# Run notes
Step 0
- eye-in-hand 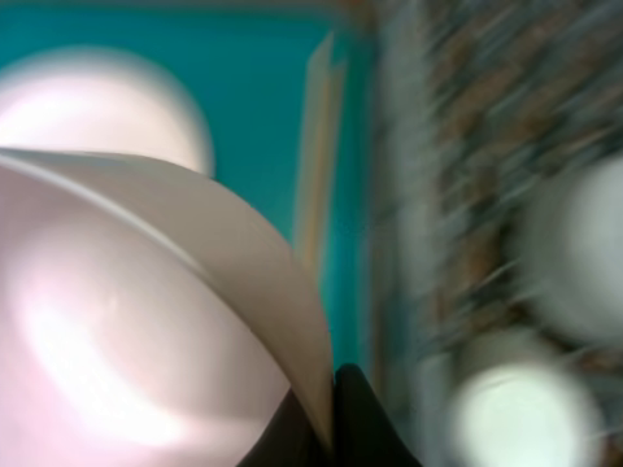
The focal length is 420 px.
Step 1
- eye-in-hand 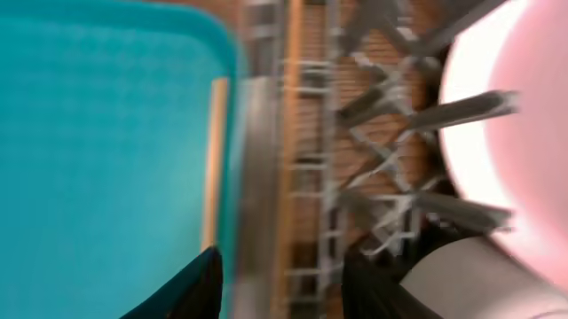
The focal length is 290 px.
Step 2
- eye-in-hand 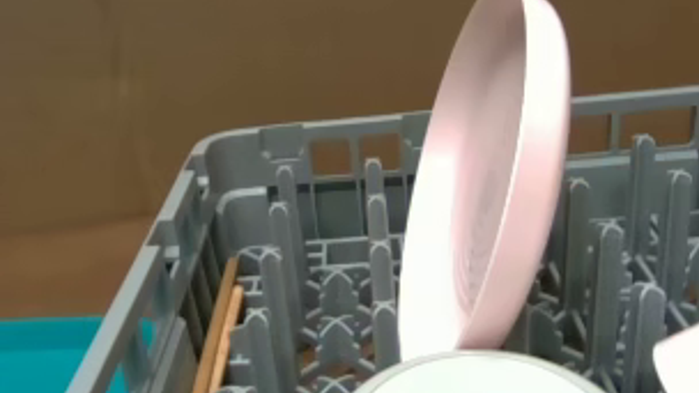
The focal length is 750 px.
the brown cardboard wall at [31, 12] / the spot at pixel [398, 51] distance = 0.282 m
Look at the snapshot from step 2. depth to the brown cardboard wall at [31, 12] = 0.554 m
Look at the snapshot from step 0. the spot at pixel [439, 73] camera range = 0.330 m
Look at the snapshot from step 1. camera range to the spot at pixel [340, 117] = 0.198 m
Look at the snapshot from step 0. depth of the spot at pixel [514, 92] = 0.326 m
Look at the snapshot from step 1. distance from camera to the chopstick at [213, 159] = 0.203 m
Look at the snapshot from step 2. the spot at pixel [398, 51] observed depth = 0.580 m
